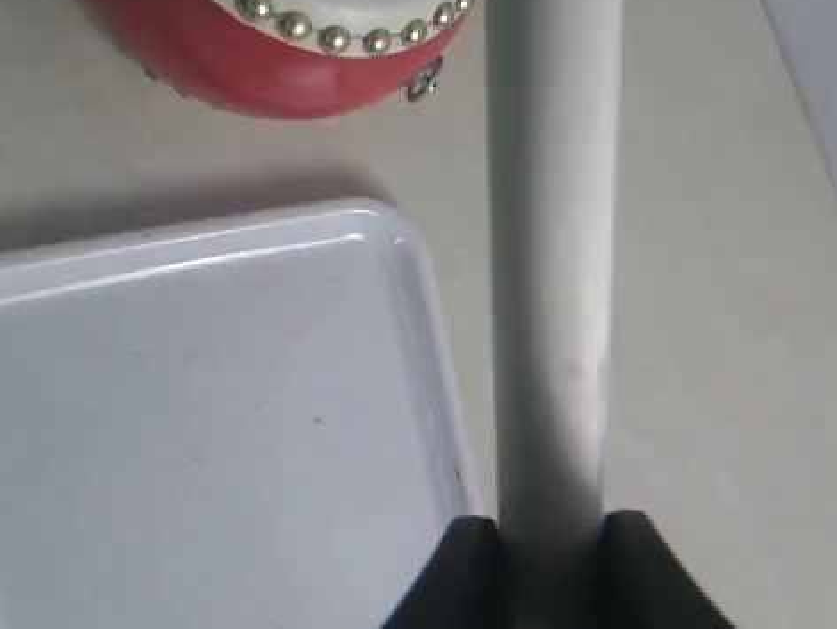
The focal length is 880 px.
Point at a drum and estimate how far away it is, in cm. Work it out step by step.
Location: (257, 29)
Edges: (111, 31), (455, 31)
Size in pixels = 455 - 111 = 344 px
Physical size ≈ 10.9 cm
Depth = focal length × physical size / size in pixels = 880 × 10.9 / 344 = 27.9 cm
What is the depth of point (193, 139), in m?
0.340
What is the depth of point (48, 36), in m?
0.315
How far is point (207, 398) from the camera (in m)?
0.335
